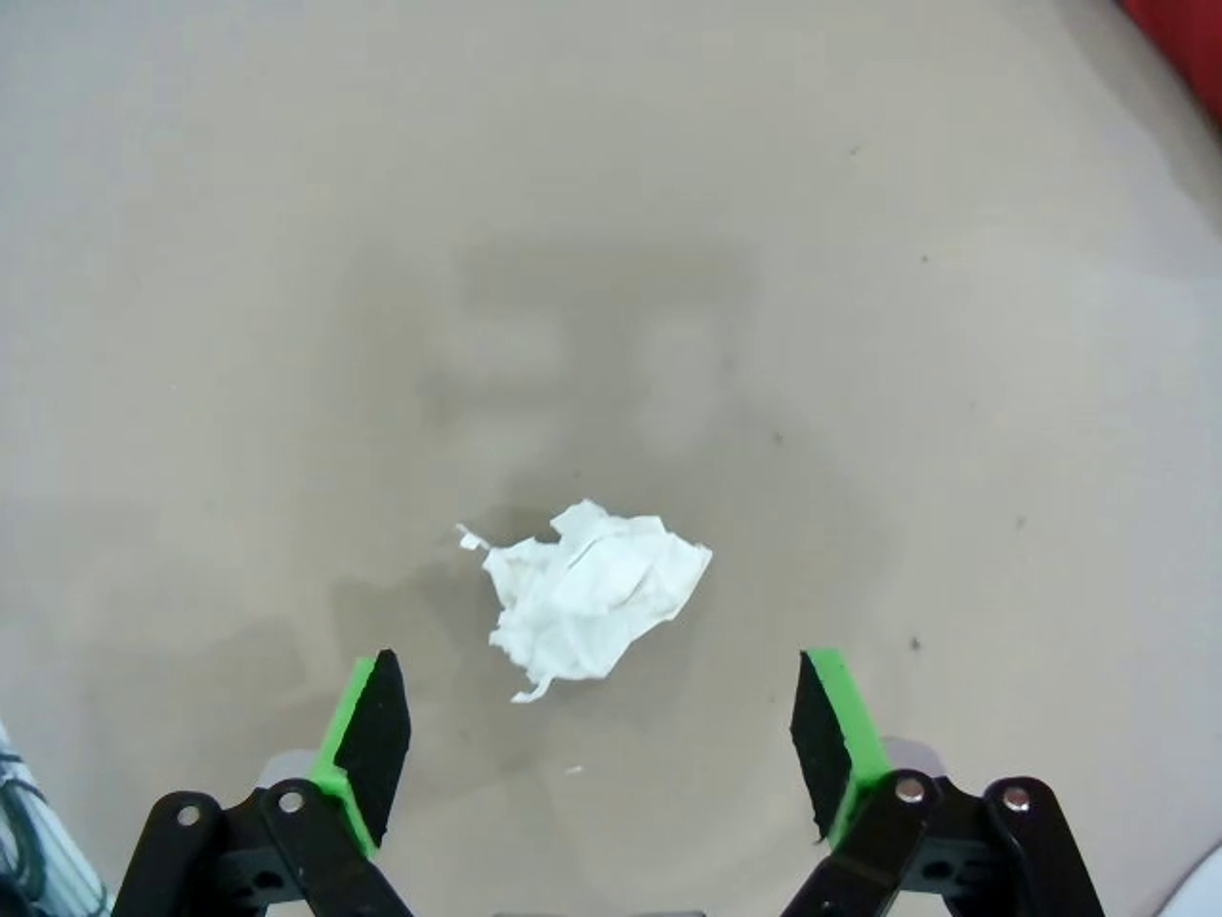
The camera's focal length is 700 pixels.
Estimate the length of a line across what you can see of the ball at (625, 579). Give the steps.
Physical size ≈ 5.8 cm
Edges: (500, 616), (711, 555)
Apparent size = √((711 - 500)² + (616 - 555)²) = 220 px
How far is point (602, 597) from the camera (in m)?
0.162
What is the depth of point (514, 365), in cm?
18.3
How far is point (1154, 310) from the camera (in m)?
0.189
